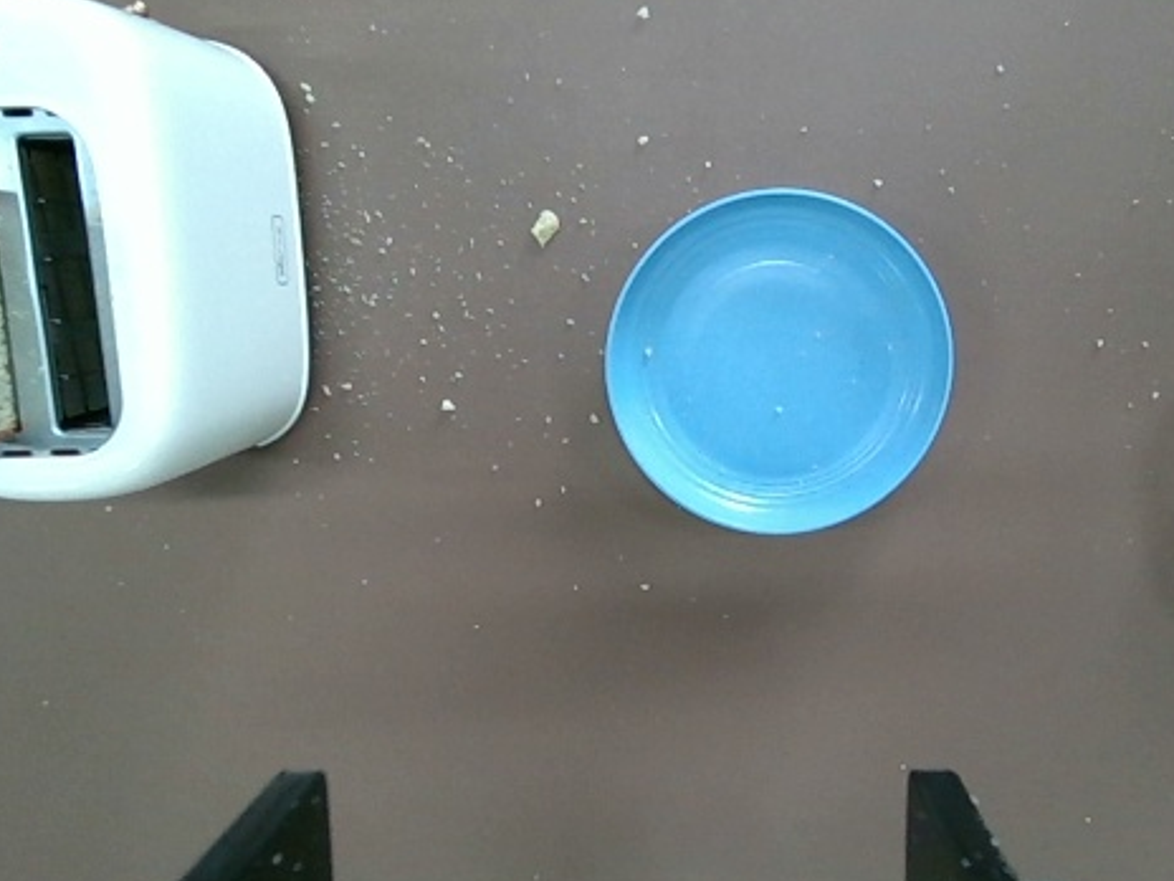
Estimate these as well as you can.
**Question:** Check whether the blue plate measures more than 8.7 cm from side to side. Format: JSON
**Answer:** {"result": true}

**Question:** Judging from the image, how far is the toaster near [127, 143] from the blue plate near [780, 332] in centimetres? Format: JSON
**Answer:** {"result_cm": 34.0}

